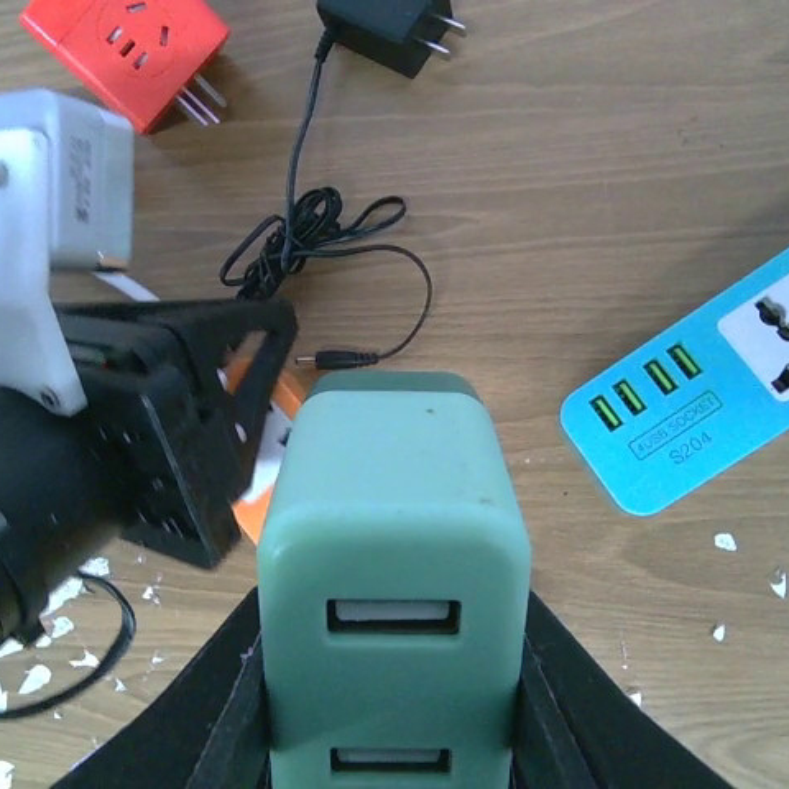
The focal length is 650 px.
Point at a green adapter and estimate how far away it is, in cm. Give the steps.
Pixel: (393, 554)
Endpoints: (260, 580), (530, 580)
Span in the image = 530 - 260 = 270 px
Real span: about 2.5 cm
Depth = focal length * real span / span in the image = 650 * 2.5 / 270 = 6.0 cm
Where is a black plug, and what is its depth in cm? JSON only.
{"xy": [396, 33], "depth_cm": 27.0}
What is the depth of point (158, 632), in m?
0.280
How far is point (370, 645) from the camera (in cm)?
6.1
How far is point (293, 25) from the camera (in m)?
0.315
